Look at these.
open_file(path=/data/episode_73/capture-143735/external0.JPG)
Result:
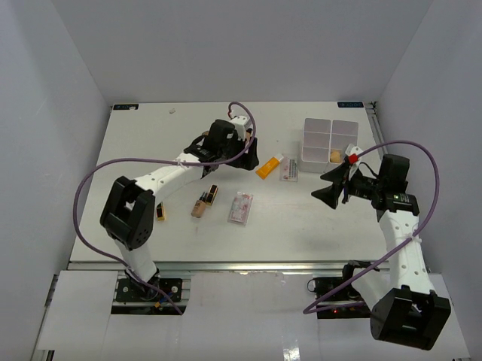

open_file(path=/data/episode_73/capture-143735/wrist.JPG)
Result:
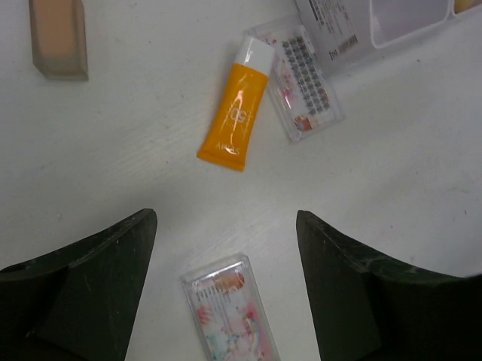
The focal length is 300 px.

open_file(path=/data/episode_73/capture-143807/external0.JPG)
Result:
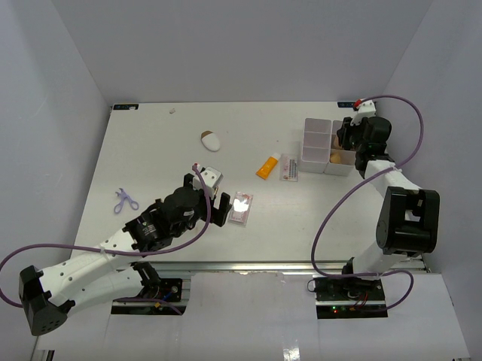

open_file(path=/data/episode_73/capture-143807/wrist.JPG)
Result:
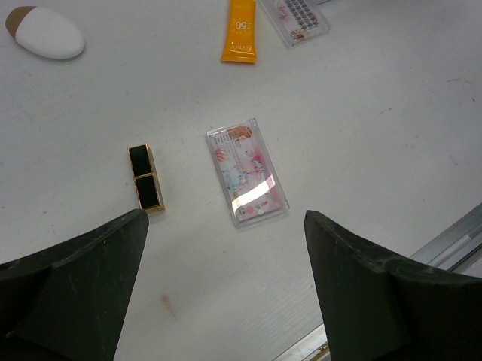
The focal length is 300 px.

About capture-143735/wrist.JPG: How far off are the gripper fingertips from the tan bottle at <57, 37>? 0.19 m
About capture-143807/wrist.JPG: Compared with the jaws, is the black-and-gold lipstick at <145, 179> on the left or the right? left
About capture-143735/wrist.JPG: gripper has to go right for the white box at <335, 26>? yes
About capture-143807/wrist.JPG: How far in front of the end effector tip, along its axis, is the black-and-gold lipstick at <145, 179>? 0.12 m
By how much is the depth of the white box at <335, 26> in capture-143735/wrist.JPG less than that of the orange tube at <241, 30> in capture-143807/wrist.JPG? 0.11 m
